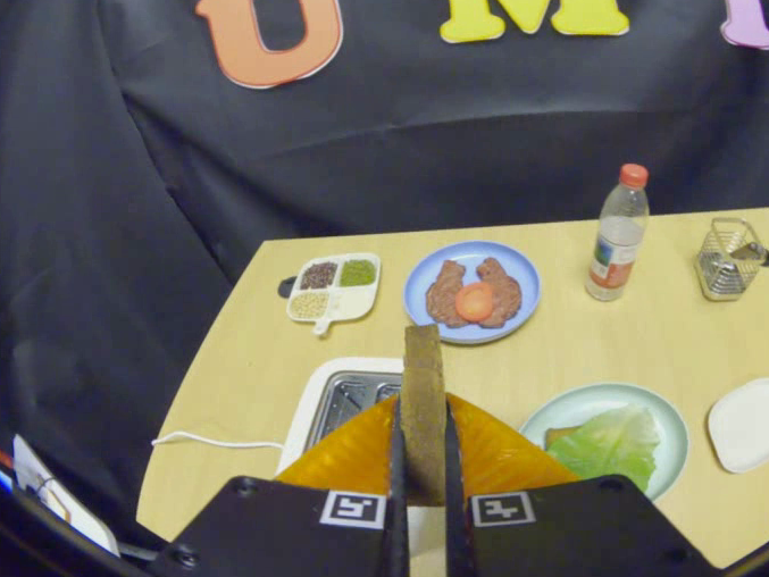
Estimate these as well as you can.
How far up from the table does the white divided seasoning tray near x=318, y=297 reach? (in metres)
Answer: 0.026 meters
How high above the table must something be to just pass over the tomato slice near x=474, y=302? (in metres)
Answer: 0.029 meters
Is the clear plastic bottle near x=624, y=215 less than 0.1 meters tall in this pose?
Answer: nope
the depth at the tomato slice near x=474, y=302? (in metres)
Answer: 0.515 meters
